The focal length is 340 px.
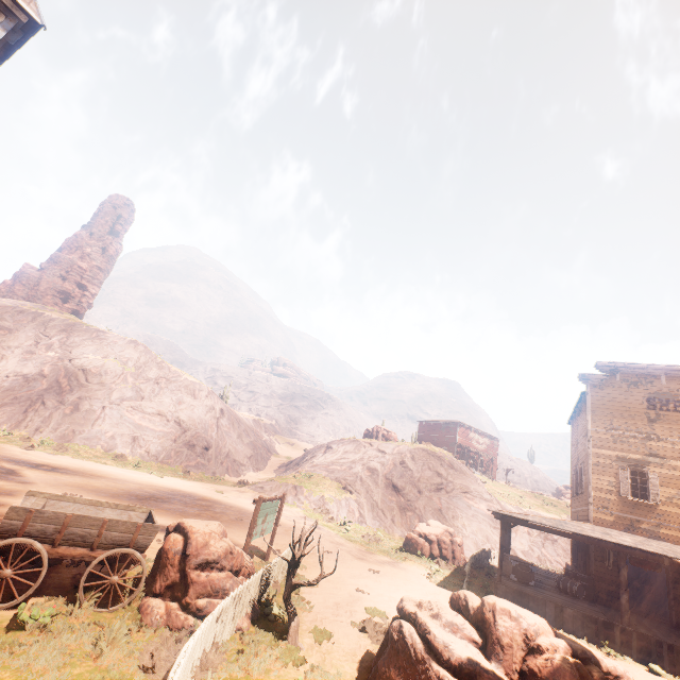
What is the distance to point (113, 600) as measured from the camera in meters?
7.32

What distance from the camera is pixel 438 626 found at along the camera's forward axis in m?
6.40

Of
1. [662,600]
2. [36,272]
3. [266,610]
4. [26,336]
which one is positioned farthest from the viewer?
[36,272]

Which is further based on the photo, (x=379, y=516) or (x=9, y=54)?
(x=379, y=516)

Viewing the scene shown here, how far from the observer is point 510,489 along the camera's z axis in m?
41.4

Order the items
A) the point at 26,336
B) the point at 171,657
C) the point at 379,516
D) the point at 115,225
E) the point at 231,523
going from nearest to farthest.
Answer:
the point at 171,657
the point at 231,523
the point at 379,516
the point at 26,336
the point at 115,225

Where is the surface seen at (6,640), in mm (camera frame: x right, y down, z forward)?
(-5124, 4618, 5230)

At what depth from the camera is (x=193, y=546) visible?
743cm

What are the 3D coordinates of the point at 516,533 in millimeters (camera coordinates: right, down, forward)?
(15707, 17216, 30188)

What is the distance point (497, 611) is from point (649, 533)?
15.4m

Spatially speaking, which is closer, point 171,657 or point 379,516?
point 171,657

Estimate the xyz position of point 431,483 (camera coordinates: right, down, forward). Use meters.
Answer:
(8.63, 13.52, 31.94)

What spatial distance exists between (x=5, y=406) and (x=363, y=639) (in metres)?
36.0

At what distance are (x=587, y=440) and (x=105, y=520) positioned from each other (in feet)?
71.3

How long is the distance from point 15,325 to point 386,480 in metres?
47.0

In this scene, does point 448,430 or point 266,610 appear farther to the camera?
point 448,430

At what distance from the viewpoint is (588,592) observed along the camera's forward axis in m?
15.7

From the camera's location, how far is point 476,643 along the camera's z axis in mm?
6328

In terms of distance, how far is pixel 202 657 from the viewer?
218 inches

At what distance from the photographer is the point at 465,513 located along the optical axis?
97.7 feet

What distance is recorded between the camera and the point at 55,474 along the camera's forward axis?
18094 millimetres

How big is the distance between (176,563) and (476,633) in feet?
20.5

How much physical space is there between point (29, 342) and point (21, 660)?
47.6 metres
